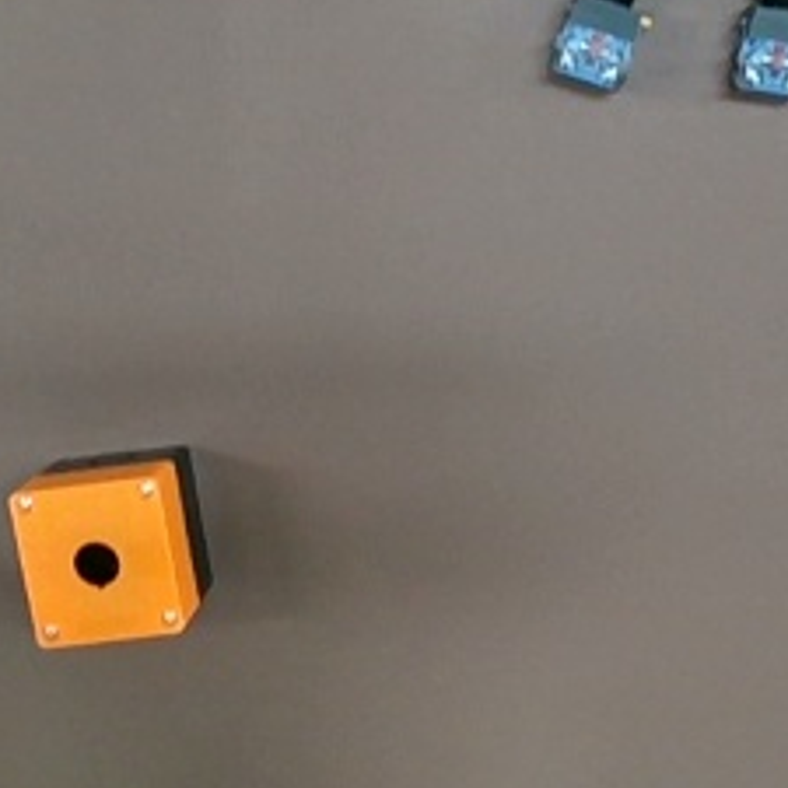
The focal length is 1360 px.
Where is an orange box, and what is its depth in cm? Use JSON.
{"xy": [113, 551], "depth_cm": 64.9}
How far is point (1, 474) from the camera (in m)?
0.698
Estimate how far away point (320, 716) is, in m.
0.723
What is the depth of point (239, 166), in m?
0.672
